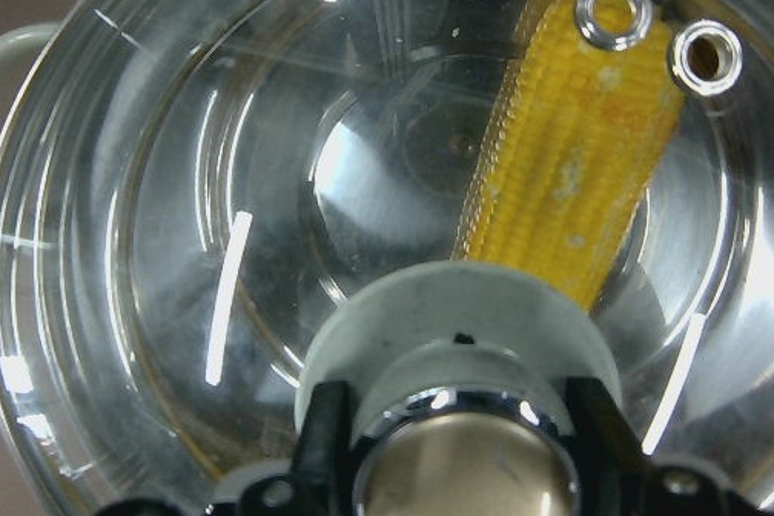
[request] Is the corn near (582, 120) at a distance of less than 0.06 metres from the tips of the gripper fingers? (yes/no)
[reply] No.
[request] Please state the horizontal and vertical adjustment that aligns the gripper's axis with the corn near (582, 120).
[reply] Right: 0.042 metres; up: 0.064 metres.
